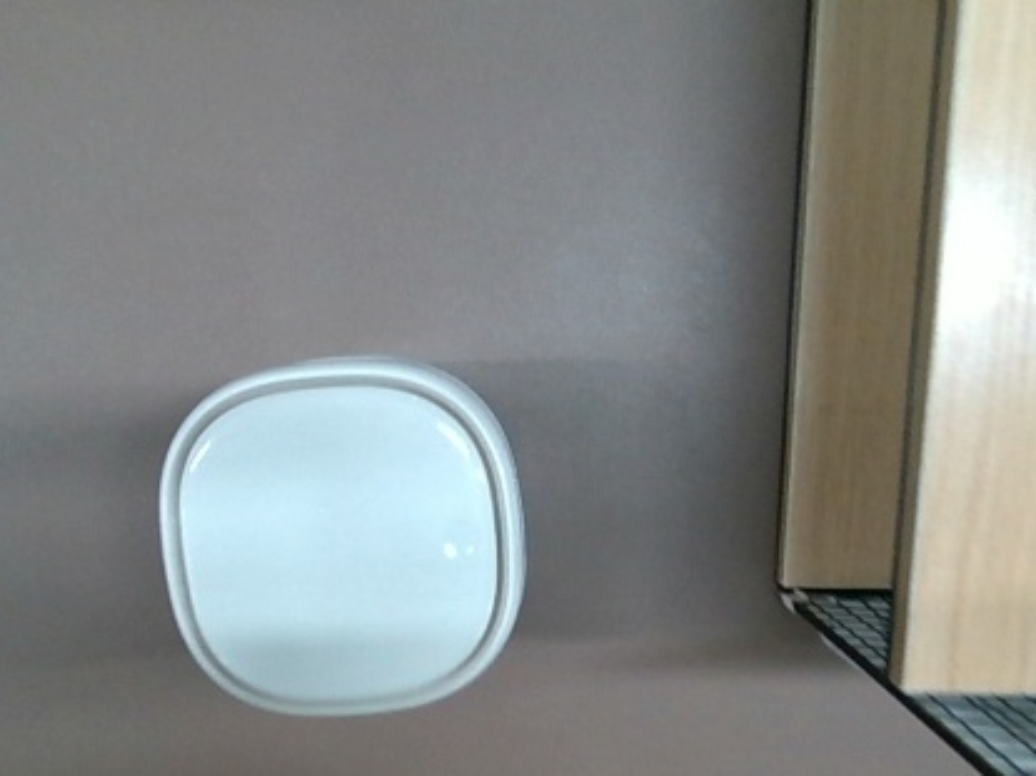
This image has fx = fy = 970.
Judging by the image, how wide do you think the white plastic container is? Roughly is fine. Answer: ~130 mm.
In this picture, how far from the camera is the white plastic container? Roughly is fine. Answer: ~350 mm.
